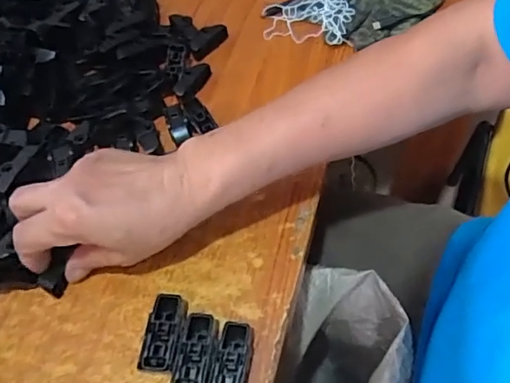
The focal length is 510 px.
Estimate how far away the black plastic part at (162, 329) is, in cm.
35.1
